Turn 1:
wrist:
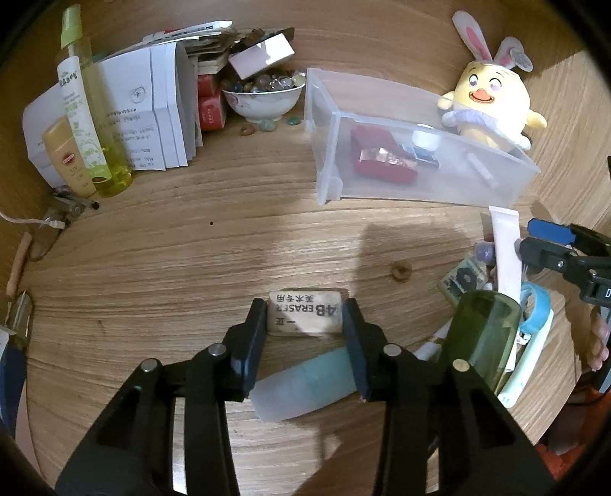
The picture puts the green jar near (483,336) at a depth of 0.08 meters.
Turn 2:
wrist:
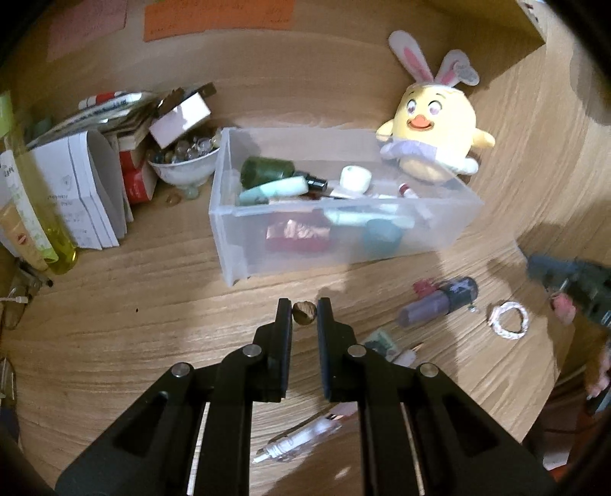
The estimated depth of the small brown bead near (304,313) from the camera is 0.13 meters.
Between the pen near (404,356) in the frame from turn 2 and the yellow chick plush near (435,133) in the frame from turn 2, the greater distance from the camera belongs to the yellow chick plush.
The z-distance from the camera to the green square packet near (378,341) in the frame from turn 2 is 0.15 meters.
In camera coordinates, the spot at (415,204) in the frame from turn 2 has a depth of 0.17 meters.
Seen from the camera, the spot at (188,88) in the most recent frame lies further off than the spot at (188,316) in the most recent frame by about 0.08 meters.
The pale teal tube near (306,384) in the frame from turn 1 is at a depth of 0.09 meters.
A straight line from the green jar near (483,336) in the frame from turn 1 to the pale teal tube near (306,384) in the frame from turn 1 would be 0.09 meters long.
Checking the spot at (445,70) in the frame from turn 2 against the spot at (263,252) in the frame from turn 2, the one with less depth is the spot at (263,252) in the frame from turn 2.
